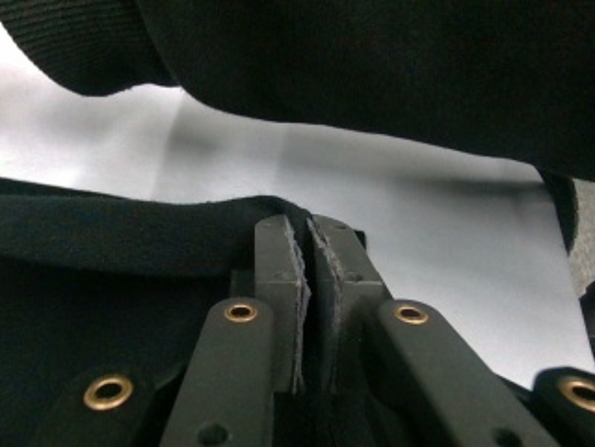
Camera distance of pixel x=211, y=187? 18.3 cm
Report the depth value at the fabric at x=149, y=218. 12.9 cm
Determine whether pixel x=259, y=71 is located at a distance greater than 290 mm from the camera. no
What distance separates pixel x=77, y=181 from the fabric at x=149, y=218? 7.3 cm
